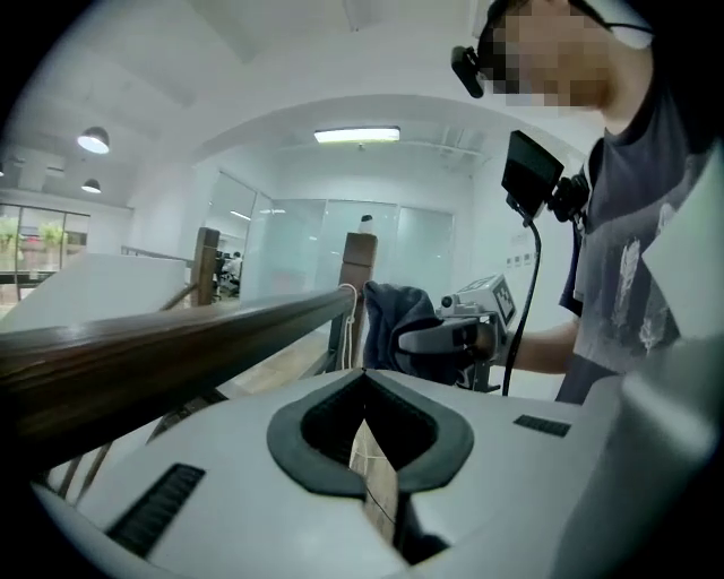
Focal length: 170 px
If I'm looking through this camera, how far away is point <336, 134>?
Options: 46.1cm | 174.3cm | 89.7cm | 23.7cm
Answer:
174.3cm
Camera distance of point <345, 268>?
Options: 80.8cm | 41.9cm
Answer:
80.8cm
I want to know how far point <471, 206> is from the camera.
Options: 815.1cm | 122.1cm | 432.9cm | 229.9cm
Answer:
229.9cm
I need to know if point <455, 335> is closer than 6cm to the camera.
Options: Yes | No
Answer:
No
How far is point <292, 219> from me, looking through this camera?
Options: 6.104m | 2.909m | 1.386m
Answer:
2.909m
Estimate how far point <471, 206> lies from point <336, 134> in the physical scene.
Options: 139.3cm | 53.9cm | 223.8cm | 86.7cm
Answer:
223.8cm
